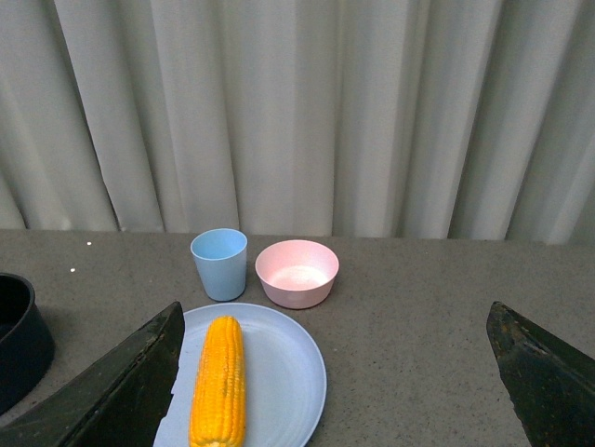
Input: Locate the corn with one point.
Output: 218,382
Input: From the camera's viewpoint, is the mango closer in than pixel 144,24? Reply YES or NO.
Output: not in the image
